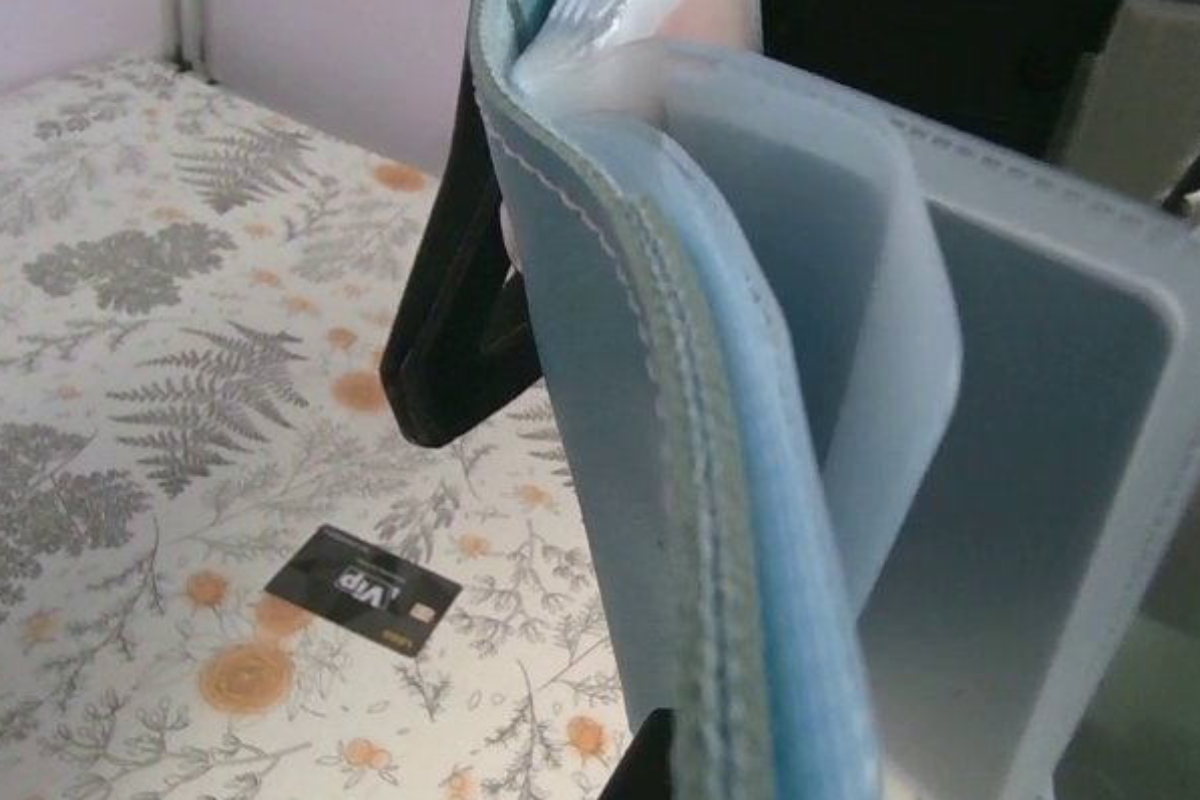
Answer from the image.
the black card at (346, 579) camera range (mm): 461
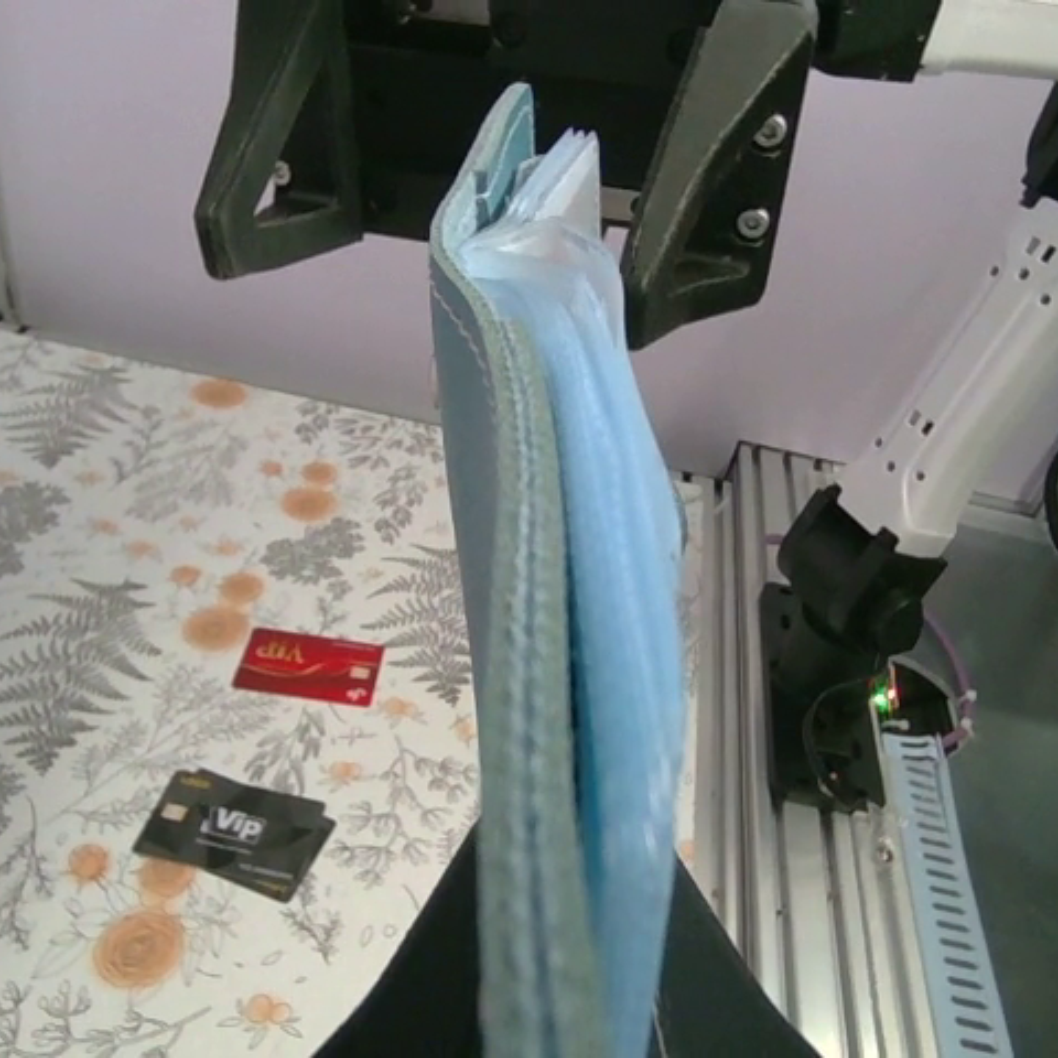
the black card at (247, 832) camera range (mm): 503
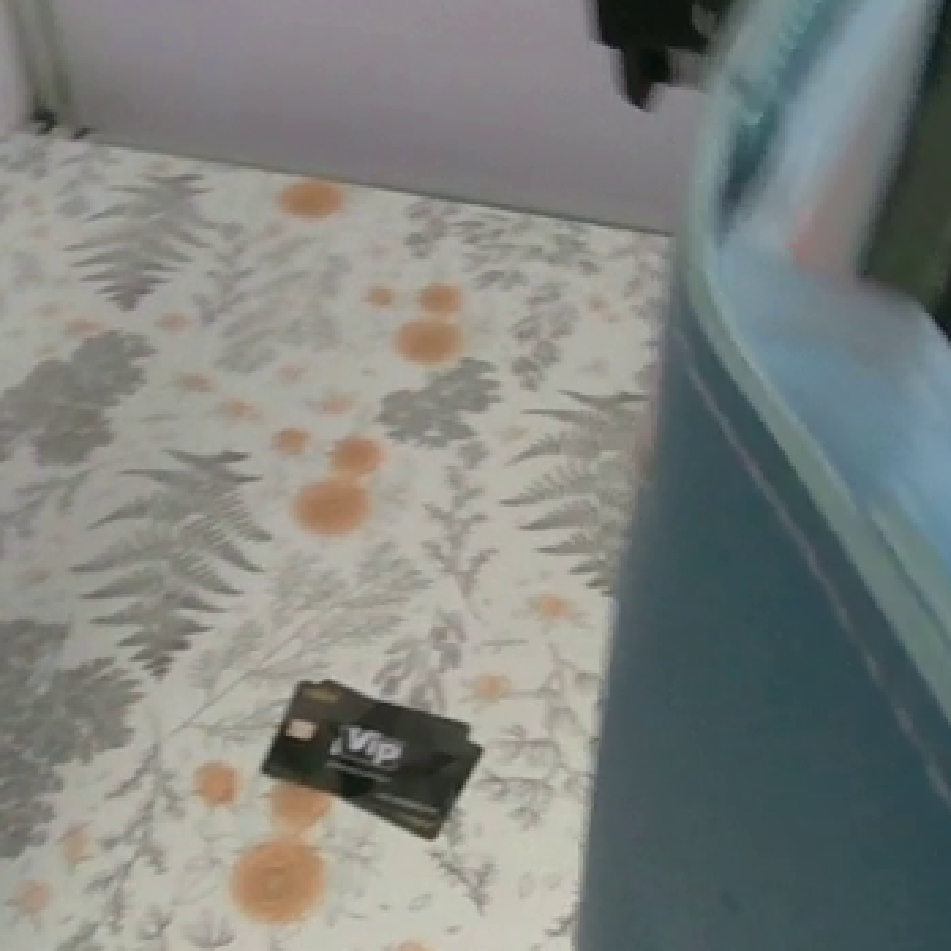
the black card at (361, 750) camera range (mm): 543
